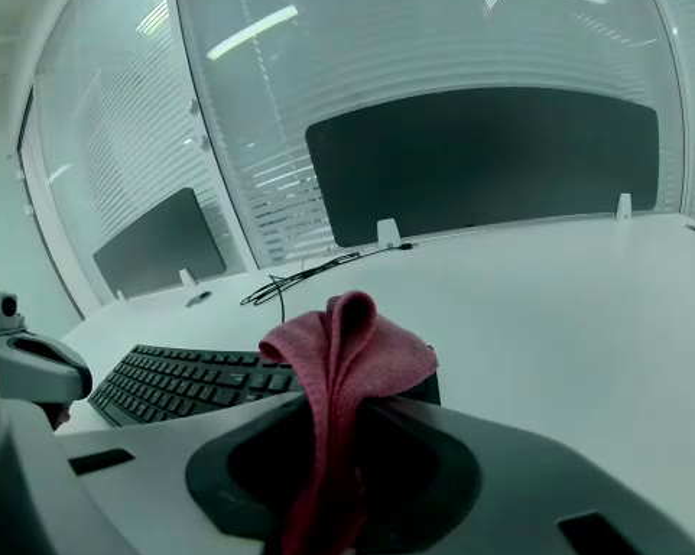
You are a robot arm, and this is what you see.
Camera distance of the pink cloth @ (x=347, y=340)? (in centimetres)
10.3cm.
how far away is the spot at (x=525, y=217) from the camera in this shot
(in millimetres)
347mm.
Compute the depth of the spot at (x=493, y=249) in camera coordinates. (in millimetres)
311mm.
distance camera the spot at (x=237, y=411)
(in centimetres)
7.2cm.
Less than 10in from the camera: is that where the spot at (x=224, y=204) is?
No.
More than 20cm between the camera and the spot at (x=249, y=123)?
Yes.
